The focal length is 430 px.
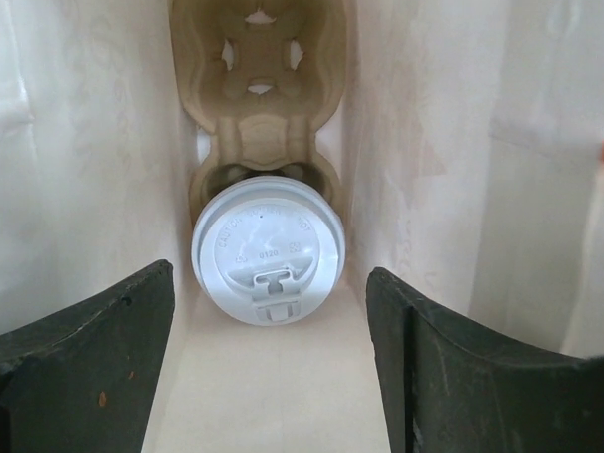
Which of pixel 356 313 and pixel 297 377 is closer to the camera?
pixel 297 377

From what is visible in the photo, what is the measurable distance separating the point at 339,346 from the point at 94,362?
0.17 metres

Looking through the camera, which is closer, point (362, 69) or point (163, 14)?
point (163, 14)

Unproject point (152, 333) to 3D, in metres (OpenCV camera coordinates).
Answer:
(-0.044, 0.031, 0.124)

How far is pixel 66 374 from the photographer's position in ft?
0.25

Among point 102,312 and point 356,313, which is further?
point 356,313

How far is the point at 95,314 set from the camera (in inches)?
3.71

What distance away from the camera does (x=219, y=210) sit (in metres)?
0.24

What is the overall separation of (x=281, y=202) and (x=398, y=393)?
0.492 ft

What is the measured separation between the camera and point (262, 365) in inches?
8.94

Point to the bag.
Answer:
(17, 183)

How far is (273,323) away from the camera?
0.25m

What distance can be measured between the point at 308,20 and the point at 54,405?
230mm

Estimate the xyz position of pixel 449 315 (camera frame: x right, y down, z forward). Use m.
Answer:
(0.033, 0.020, 0.098)

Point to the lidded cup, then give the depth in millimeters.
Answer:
(269, 244), 246 millimeters

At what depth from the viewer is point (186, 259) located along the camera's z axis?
0.845ft

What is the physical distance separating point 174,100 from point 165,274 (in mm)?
130

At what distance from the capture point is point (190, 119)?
255 millimetres

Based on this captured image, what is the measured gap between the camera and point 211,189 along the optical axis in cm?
26.3
